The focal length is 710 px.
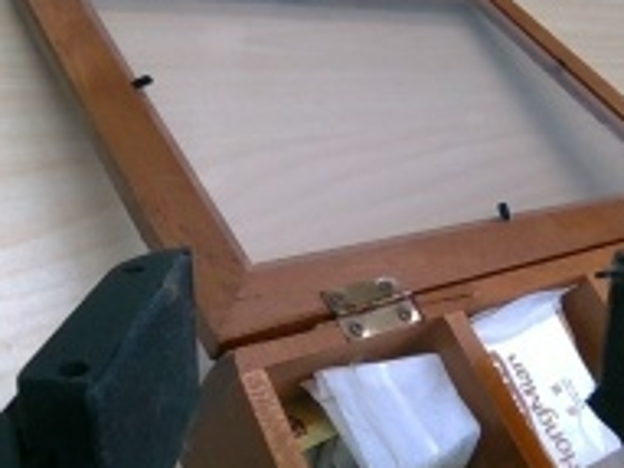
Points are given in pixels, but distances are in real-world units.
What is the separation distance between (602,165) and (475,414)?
222mm

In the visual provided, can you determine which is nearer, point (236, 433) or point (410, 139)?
point (236, 433)

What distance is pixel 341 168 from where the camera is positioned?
0.280m

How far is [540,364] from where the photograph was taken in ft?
0.688

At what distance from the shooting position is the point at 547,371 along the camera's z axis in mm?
209

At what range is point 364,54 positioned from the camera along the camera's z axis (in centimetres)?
33.5

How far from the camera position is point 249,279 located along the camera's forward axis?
0.173m

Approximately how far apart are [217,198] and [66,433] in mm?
180

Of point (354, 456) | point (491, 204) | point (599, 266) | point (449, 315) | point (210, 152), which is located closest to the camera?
point (354, 456)

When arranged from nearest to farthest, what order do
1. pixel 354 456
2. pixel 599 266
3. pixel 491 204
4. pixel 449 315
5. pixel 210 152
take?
pixel 354 456, pixel 449 315, pixel 599 266, pixel 210 152, pixel 491 204

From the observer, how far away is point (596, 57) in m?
0.446

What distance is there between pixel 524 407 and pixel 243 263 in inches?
3.61

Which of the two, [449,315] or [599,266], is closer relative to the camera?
[449,315]

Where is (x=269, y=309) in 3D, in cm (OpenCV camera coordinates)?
(-1.0, 1.8, 16.8)

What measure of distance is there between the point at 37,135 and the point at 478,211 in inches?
6.85

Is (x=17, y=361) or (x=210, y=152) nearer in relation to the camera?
(x=17, y=361)

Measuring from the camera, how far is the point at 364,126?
30.2cm

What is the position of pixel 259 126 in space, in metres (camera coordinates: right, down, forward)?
(-0.020, -0.041, 0.276)

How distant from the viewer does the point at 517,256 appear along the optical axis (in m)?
0.215

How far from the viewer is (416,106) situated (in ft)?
1.073

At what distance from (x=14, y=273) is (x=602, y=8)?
0.445 meters

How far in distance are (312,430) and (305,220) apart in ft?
0.331

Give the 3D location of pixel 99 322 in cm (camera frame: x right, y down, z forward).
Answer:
(-2.4, 1.0, 8.0)
